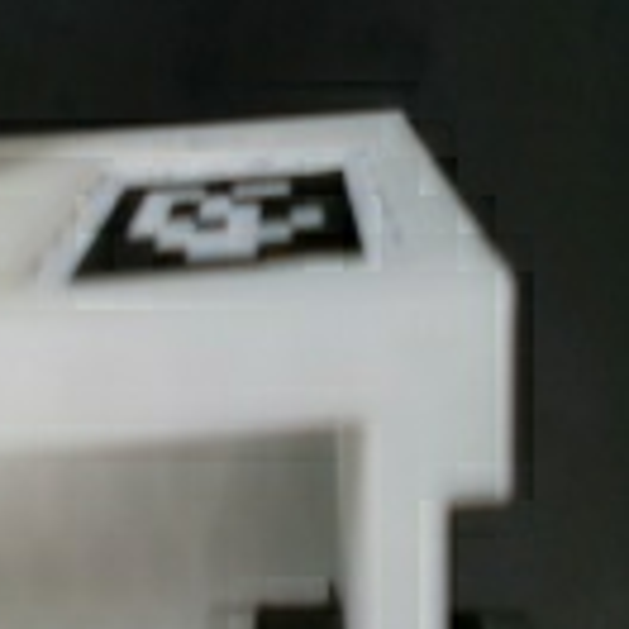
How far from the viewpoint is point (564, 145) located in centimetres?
13.1

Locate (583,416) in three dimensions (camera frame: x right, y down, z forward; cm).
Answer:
(5.0, 1.1, 14.1)

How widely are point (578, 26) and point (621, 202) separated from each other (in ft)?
0.07

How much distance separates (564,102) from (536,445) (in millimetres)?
37

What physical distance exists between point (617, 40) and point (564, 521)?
0.169 feet

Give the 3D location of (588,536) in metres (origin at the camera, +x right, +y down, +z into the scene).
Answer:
(0.053, 0.024, 0.146)

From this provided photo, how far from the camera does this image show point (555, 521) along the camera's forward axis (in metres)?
0.14

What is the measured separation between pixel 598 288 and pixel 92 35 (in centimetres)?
9.2

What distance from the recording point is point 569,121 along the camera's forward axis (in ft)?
0.43

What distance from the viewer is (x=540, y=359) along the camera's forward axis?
5.46 inches

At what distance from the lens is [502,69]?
5.06 inches

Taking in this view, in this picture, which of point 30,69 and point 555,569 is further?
point 555,569

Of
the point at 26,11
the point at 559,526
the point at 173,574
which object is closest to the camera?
the point at 173,574

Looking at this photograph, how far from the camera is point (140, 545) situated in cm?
8.8

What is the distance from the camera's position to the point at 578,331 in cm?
13.8

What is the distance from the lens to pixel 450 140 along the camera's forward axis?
0.13m

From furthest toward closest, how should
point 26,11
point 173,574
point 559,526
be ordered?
1. point 559,526
2. point 26,11
3. point 173,574

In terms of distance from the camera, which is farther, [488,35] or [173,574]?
[488,35]

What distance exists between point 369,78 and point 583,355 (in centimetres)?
5.0

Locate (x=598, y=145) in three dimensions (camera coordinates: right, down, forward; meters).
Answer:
(0.050, -0.017, 0.132)

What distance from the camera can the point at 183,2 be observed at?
0.12m

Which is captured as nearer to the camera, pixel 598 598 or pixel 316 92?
pixel 316 92

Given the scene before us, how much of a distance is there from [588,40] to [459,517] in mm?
54
